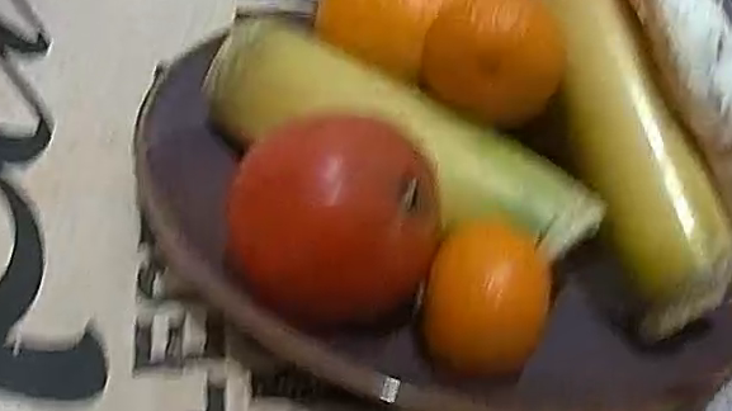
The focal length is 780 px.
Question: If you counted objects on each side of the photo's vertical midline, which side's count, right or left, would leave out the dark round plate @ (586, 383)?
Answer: left

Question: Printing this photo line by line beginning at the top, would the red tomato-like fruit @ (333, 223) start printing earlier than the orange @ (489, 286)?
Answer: yes

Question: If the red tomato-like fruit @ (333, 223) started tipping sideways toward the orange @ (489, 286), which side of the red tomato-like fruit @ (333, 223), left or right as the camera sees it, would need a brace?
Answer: right

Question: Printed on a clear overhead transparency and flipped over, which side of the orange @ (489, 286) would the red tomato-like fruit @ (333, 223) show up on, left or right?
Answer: right

